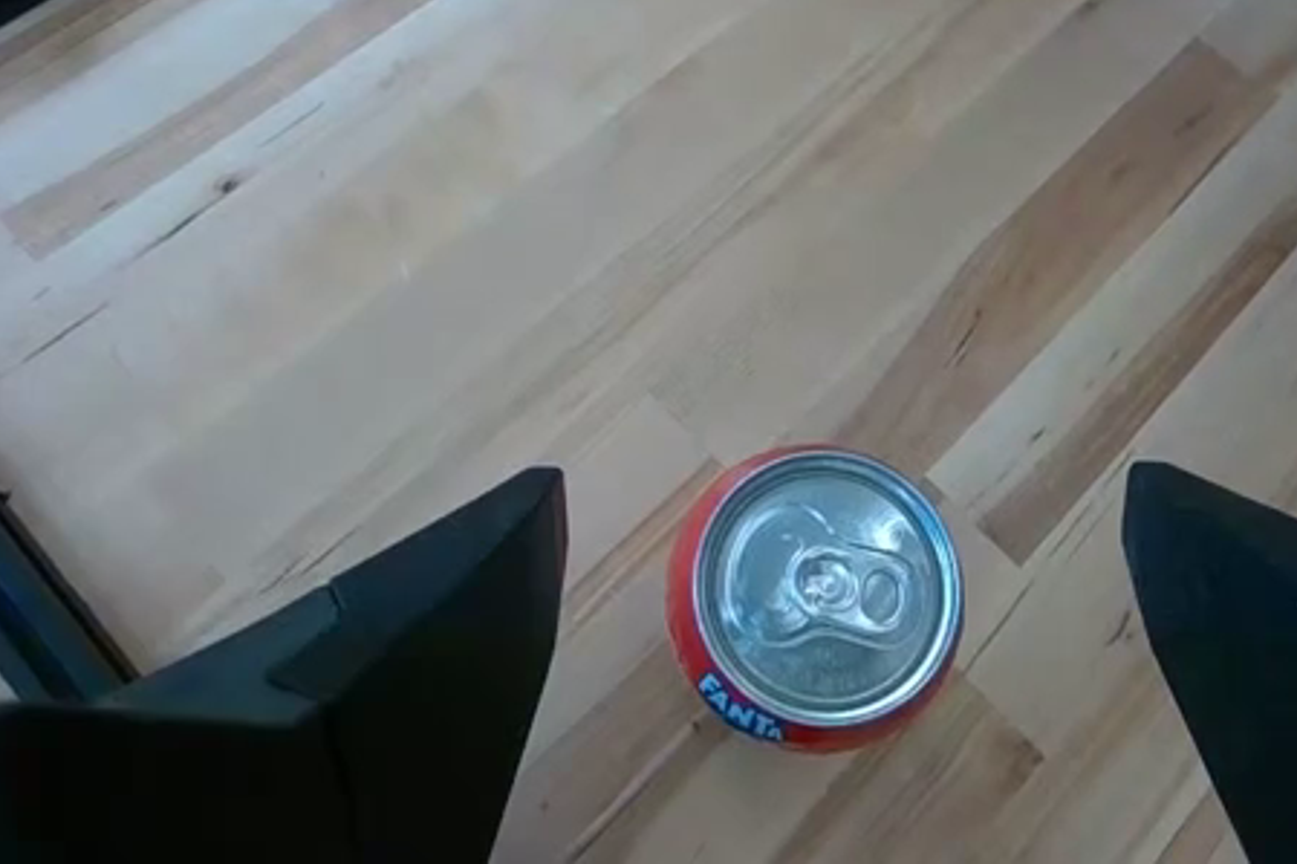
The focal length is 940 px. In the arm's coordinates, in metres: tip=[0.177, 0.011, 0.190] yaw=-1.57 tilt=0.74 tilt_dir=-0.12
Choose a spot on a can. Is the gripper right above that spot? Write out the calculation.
Can: pixel (810, 564)
Where the gripper would land: (771, 603)
Gap right in the picture: about 0.008 m
Gap up in the picture: about 0.008 m
Picture right, in the arm's axes = (cos(yaw), sin(yaw)) = (cos(-1.57), sin(-1.57)) = (0.001, -1.000)
Picture up, in the arm's axes = (-sin(yaw), cos(yaw)) = (1.000, 0.001)
Move = gap right * picture right + gap up * picture up = 0.008 * (0.001, -1.000) + 0.008 * (1.000, 0.001) = (0.008, -0.008) m
New position = tip + move = (0.177, 0.011) + (0.008, -0.008) = (0.185, 0.003) m
Distance to move = sqrt(0.008^2 + (-0.008)^2) = 0.011 m
Lined up (within 0.02 m)? 0.011 < 0.02, so yes
